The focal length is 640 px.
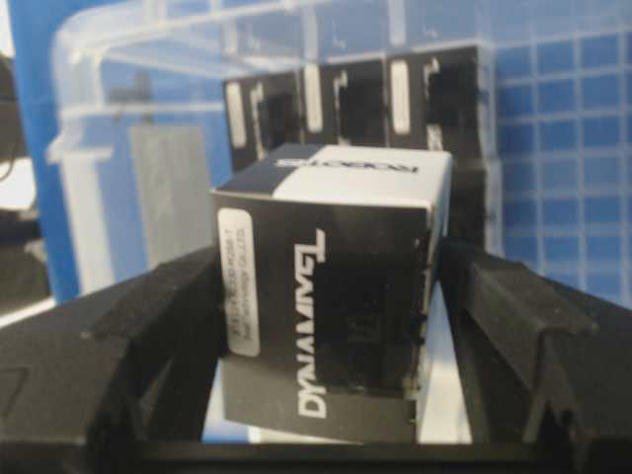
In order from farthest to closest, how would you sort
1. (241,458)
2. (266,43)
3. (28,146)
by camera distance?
(28,146), (266,43), (241,458)

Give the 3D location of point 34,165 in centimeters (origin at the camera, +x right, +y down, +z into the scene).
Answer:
(-21.2, -6.1, 48.8)

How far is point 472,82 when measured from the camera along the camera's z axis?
32.1 cm

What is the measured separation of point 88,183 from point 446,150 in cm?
17.8

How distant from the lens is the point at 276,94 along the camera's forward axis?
35.4 centimetres

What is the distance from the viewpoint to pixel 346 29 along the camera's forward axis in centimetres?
29.1

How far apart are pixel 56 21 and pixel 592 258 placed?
1.293 ft

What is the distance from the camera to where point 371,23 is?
0.934 feet

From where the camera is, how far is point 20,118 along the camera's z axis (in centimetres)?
50.1

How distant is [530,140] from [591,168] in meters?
0.036

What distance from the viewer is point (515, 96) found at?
0.363 meters

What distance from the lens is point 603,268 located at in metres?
0.366

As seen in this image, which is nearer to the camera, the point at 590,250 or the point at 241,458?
the point at 241,458

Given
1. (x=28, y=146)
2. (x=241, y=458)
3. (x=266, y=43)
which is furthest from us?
(x=28, y=146)

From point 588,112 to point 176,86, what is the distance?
0.734ft

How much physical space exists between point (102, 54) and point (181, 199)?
0.086m

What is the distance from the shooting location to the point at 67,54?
0.921ft

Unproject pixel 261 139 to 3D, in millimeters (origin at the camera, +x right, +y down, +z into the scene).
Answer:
(-28, -58, 351)

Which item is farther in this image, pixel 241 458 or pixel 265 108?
pixel 265 108

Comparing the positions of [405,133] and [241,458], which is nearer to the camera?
[241,458]

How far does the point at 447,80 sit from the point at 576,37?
0.080 metres

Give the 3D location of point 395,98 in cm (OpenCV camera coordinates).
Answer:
(4.4, -7.8, 33.9)

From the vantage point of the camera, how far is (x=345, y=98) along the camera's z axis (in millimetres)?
349
